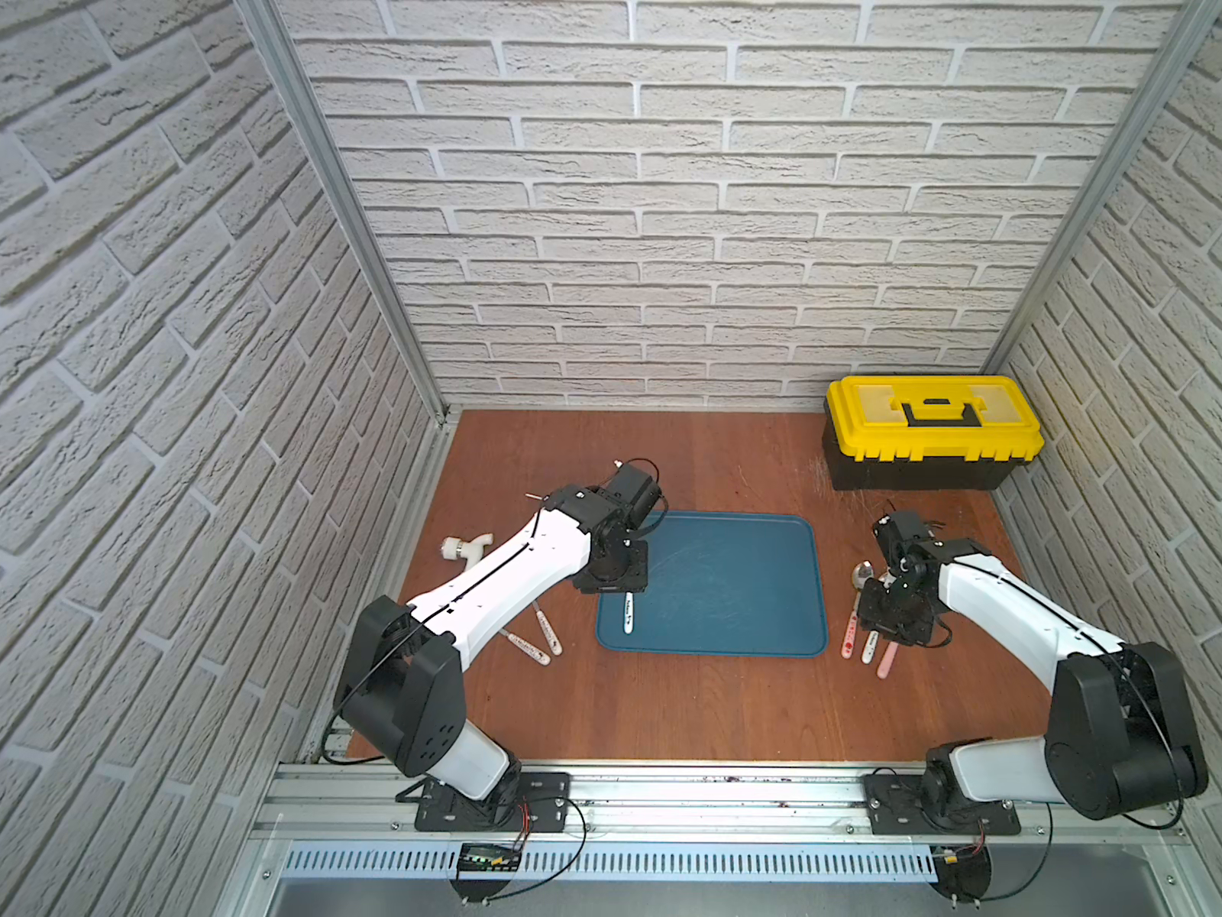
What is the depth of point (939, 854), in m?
0.734
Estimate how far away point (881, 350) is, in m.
1.146
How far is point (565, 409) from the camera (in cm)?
125.8
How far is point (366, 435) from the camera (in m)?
0.986
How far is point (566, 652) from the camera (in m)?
0.890
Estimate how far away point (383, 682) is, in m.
0.465
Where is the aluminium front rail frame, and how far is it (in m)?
(624, 825), 0.749 m
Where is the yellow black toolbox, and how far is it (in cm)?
(884, 432), 97.2 cm
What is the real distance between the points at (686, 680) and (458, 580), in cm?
49.1
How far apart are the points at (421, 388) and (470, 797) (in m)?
0.838
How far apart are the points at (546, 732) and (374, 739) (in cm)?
40.9
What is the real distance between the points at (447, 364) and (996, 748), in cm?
113.2
